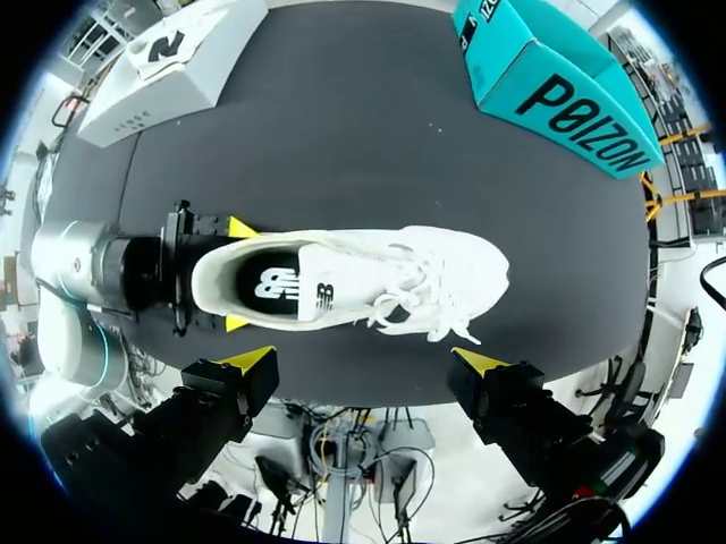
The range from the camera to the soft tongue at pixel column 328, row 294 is 145 millimeters.
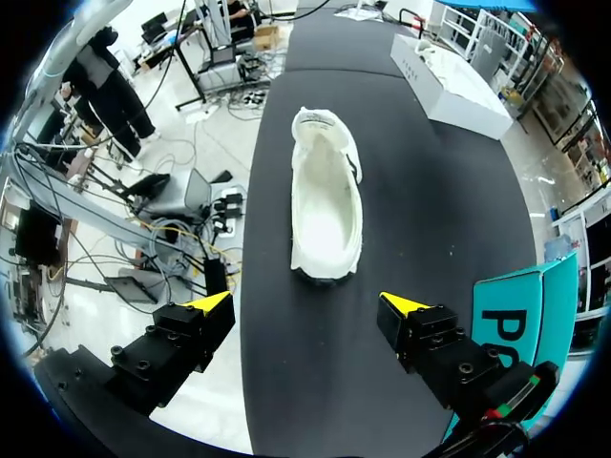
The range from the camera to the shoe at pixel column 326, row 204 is 244 millimeters.
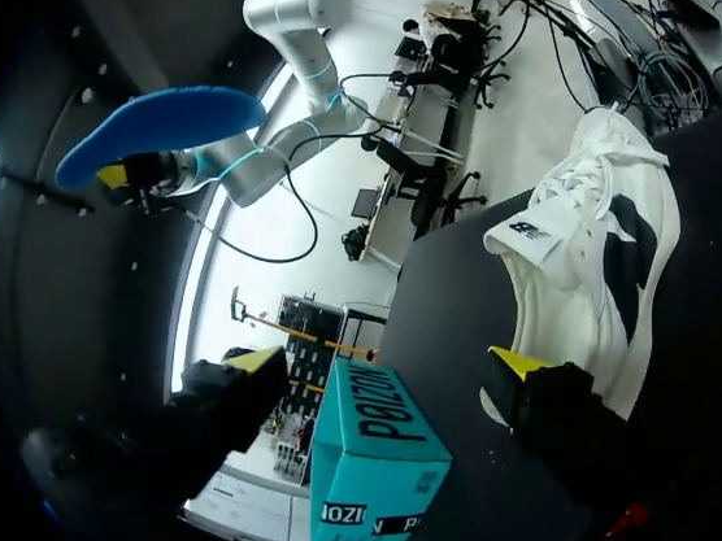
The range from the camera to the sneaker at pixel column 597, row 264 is 109 millimeters.
